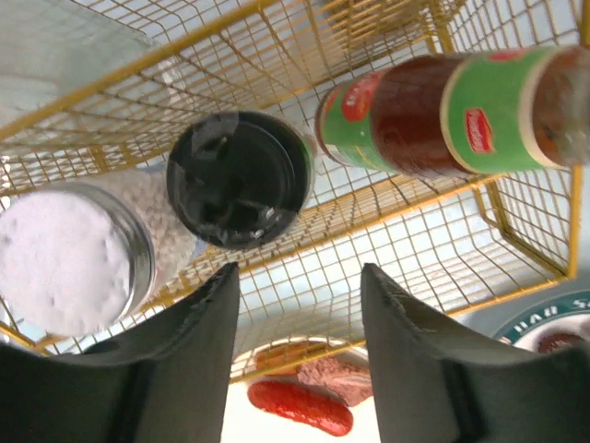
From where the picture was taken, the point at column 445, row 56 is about 15 centimetres away.
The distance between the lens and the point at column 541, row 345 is 31 centimetres.
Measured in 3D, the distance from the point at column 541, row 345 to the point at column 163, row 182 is 31 centimetres.
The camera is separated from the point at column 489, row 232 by 31 centimetres.
